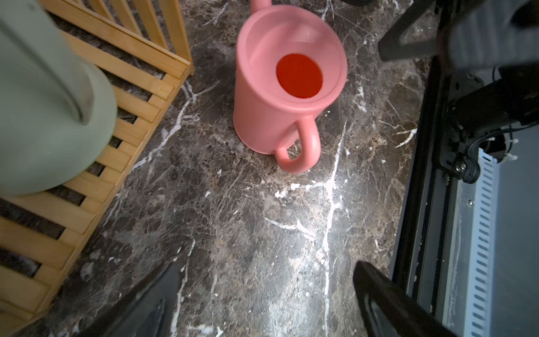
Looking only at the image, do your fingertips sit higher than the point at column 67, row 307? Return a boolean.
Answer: true
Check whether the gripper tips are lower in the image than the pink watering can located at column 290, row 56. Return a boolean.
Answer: true
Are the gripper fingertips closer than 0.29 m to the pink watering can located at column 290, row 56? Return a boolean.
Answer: true
